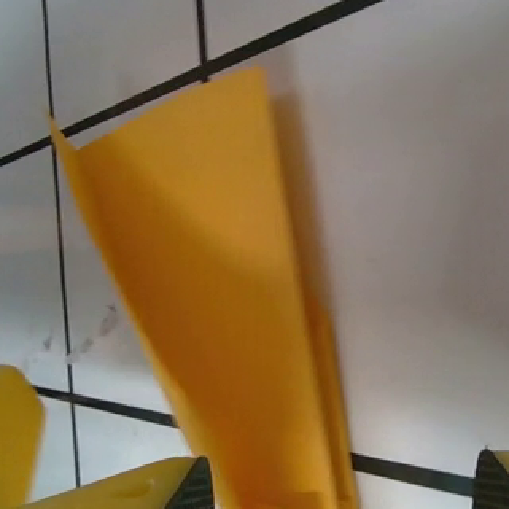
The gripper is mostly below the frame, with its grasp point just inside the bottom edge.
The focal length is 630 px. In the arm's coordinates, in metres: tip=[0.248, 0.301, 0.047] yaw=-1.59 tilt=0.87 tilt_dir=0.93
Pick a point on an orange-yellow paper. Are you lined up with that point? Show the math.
Orange-yellow paper: pixel (177, 191)
Going straight down, the gripper lands at: (477, 433)
Gap right in the image: about -0.081 m
Gap up in the image: about 0.052 m
Image right, in the arm's axes = (cos(yaw), sin(yaw)) = (cos(-1.59), sin(-1.59)) = (-0.019, -1.000)
Image up, in the arm's axes = (-sin(yaw), cos(yaw)) = (1.000, -0.019)
Move = gap right * image right + gap up * image up = -0.081 * (-0.019, -1.000) + 0.052 * (1.000, -0.019) = (0.054, 0.080) m
Target = tip + move = (0.248, 0.301) + (0.054, 0.080) = (0.302, 0.381) m
Distance to move = sqrt(0.054^2 + 0.080^2) = 0.097 m
Lined up (within 0.02 m)? 0.097 >= 0.02, so no
